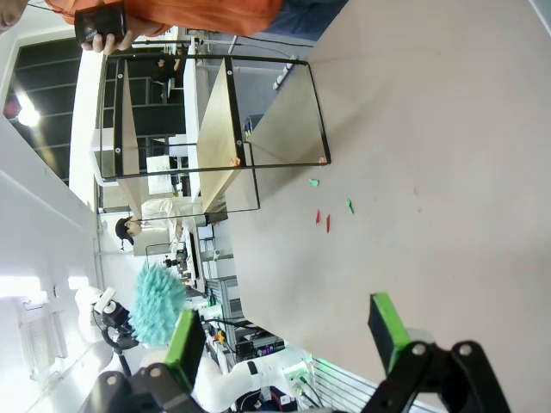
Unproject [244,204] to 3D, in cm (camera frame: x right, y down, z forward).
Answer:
(-10.3, -2.6, 100.5)

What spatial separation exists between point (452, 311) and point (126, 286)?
575.2 centimetres

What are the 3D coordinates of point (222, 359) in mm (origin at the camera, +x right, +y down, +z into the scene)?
(-450, 1246, 2401)

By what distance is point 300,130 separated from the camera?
0.595 meters

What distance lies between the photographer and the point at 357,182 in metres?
0.446

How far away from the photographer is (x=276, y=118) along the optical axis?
69.9 centimetres

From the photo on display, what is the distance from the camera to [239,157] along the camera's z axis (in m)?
0.455

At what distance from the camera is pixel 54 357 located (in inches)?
97.34

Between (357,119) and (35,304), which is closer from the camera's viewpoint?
(357,119)

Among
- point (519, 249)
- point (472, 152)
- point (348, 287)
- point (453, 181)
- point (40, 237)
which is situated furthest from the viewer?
point (40, 237)

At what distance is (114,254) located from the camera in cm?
511.1

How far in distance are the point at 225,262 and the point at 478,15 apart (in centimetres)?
278.4

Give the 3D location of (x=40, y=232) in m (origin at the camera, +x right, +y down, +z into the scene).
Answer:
(-2.642, 0.229, 2.774)

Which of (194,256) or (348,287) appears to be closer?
(348,287)

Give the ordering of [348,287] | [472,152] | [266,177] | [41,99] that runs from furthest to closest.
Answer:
[41,99], [266,177], [348,287], [472,152]

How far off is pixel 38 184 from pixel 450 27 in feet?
12.495

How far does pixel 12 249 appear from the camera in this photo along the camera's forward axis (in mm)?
2075

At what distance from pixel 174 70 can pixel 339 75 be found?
5.583m

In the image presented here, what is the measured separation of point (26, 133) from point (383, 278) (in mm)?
5755

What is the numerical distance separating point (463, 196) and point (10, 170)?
325.7 centimetres

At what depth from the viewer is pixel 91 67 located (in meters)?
5.097

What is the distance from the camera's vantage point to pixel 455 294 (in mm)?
293

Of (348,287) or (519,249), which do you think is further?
(348,287)
